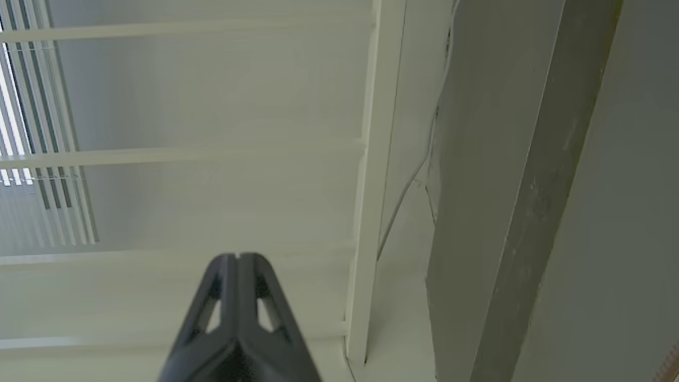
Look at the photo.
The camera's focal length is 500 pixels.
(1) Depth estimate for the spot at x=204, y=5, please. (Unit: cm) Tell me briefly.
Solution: In camera coordinates, the spot at x=204, y=5 has a depth of 86.5 centimeters.
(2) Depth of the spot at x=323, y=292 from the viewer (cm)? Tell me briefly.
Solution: The spot at x=323, y=292 sits 104.8 centimeters from the camera.
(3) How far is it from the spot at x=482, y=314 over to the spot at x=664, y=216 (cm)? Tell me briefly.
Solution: Measured point to point, the spot at x=482, y=314 and the spot at x=664, y=216 are 32.2 centimeters apart.
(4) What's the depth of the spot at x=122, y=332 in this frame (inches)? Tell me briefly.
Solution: Relative to the camera, the spot at x=122, y=332 sits at a depth of 36.9 inches.
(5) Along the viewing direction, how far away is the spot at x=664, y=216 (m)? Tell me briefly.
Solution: The spot at x=664, y=216 has a depth from the camera of 0.625 meters.
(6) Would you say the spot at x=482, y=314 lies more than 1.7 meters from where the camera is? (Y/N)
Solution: N
